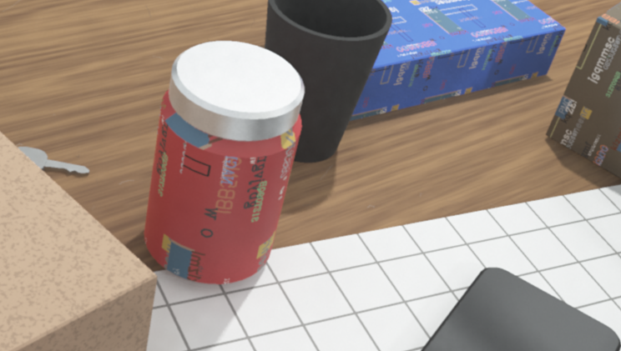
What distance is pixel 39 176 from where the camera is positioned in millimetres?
371

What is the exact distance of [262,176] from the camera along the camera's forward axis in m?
0.412

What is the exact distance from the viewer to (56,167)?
495mm

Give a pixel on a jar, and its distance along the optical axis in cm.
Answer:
(222, 161), 40.1 cm

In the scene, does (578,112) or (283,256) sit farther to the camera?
(578,112)

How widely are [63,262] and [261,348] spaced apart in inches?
4.73

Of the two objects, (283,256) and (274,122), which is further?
(283,256)

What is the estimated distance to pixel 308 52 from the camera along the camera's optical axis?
1.611ft

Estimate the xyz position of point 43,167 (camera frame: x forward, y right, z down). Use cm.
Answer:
(49.3, -13.5, -0.4)

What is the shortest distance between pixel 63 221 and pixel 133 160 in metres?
0.163

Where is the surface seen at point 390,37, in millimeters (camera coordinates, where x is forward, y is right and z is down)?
(596, 48, -84)

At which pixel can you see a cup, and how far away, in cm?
[326,56], 49.1 cm

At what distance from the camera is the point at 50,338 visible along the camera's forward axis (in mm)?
317

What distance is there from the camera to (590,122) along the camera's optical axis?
0.589m

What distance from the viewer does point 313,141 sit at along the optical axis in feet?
1.749

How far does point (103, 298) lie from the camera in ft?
1.085

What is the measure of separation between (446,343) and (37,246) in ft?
0.636

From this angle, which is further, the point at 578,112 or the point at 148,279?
the point at 578,112

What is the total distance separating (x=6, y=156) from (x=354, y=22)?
0.229 m
